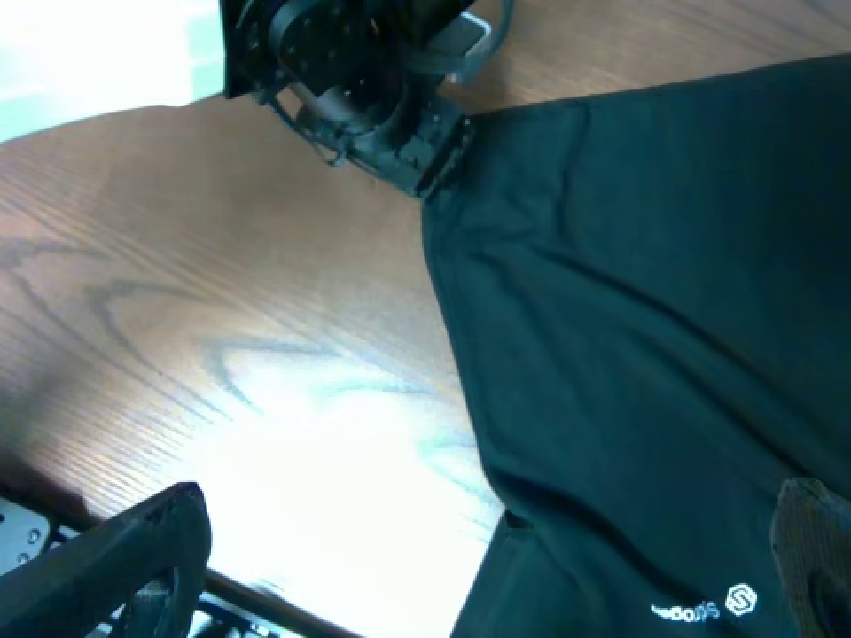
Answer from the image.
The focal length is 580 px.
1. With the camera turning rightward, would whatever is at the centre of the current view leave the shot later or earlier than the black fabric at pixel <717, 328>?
earlier
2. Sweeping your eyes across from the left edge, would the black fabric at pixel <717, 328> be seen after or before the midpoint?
after
